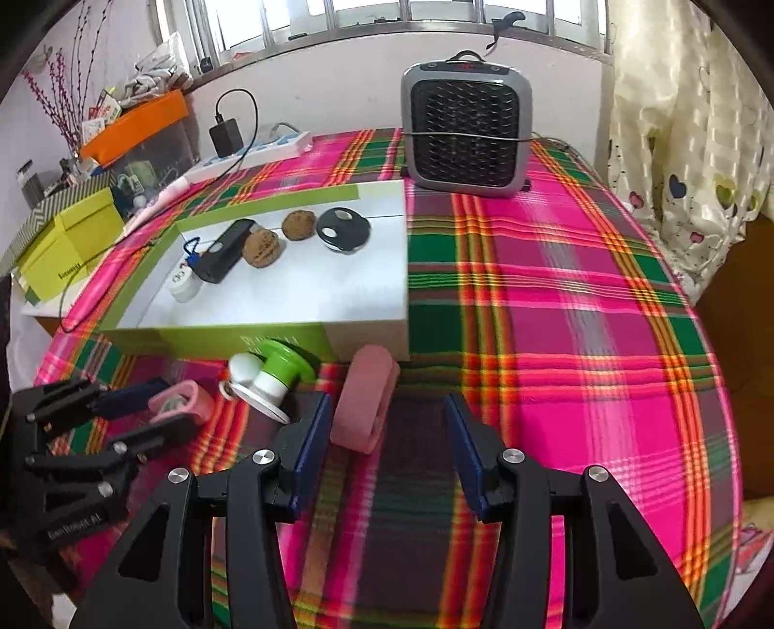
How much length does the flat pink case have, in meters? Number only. 0.049
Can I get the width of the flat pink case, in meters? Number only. 0.023
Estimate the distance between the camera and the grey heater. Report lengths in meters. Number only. 0.211
